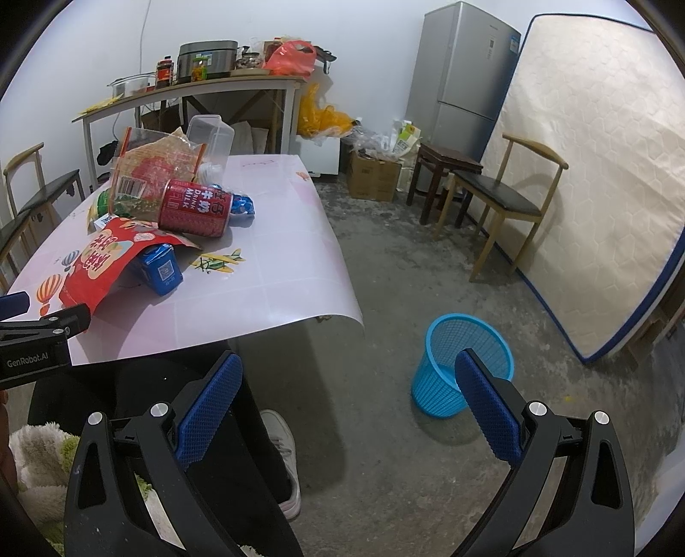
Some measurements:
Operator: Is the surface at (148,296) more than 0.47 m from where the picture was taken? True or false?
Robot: false
